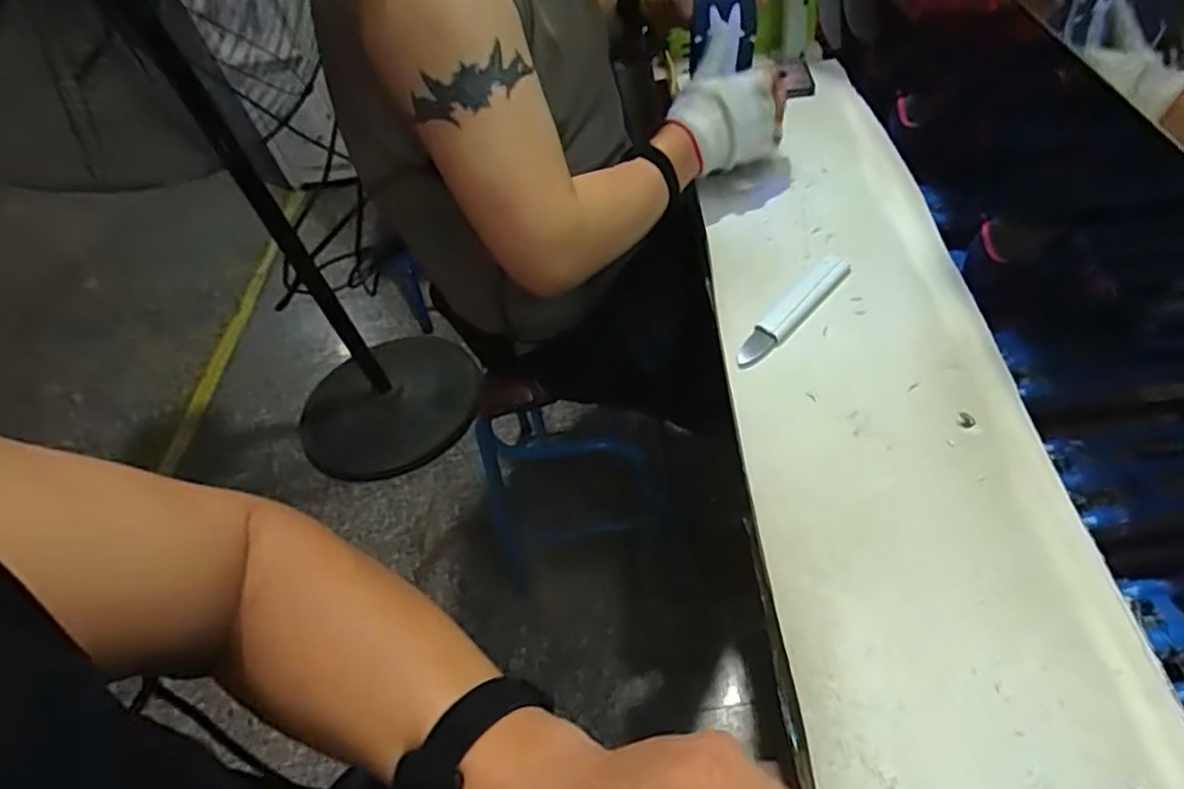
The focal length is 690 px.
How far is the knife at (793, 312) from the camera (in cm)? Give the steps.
Edge pixels: (841, 259), (738, 367)
True span across the line of sight ≈ 14.5 cm
Span in the image = sqrt((841 - 738)^2 + (367 - 259)^2) = 149 px
Depth = focal length * true span / span in the image = 690 * 14.5 / 149 = 67.1 cm
